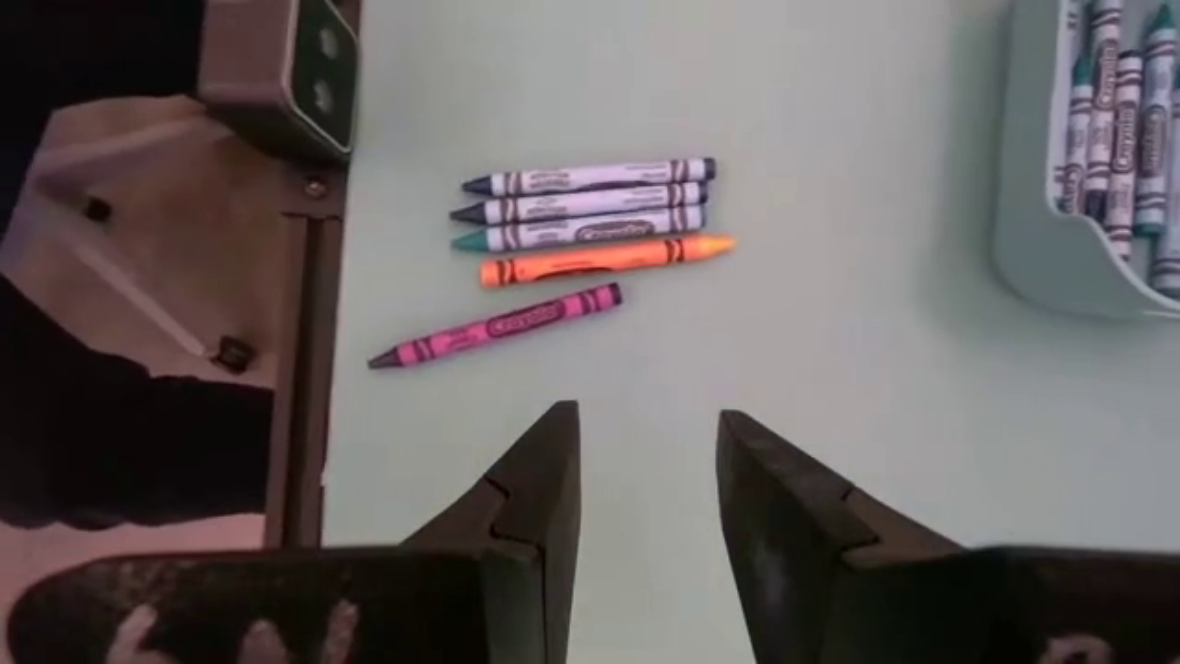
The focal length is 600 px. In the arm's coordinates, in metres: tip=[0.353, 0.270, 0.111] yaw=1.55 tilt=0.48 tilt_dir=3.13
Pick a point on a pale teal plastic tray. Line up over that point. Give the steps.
Pale teal plastic tray: pixel (1062, 268)
Going straight down, the gripper lands at: (634, 420)
Gap right in the picture: about 0.137 m
Gap up in the picture: about 0.050 m
Picture right, in the arm's axes = (cos(yaw), sin(yaw)) = (cos(1.55), sin(1.55)) = (0.021, 1.000)
Picture up, in the arm's axes = (-sin(yaw), cos(yaw)) = (-1.000, 0.021)
Move = gap right * picture right + gap up * picture up = 0.137 * (0.021, 1.000) + 0.050 * (-1.000, 0.021) = (-0.047, 0.138) m
Goal = tip + move = (0.353, 0.270) + (-0.047, 0.138) = (0.306, 0.408) m
Distance to move = sqrt((-0.047)^2 + 0.138^2) = 0.146 m
Lined up before moving (within 0.02 m)? 0.146 >= 0.02, so no
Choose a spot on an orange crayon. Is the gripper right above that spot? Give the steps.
Orange crayon: pixel (657, 251)
Going straight down, the gripper lands at: (634, 420)
Gap right in the picture: about 0.008 m
Gap up in the picture: about 0.060 m
Picture right, in the arm's axes = (cos(yaw), sin(yaw)) = (cos(1.55), sin(1.55)) = (0.021, 1.000)
Picture up, in the arm's axes = (-sin(yaw), cos(yaw)) = (-1.000, 0.021)
Move = gap right * picture right + gap up * picture up = 0.008 * (0.021, 1.000) + 0.060 * (-1.000, 0.021) = (-0.060, 0.009) m
Goal = tip + move = (0.353, 0.270) + (-0.060, 0.009) = (0.293, 0.279) m
Distance to move = sqrt((-0.060)^2 + 0.009^2) = 0.061 m
Lined up (within 0.02 m)? 0.061 >= 0.02, so no
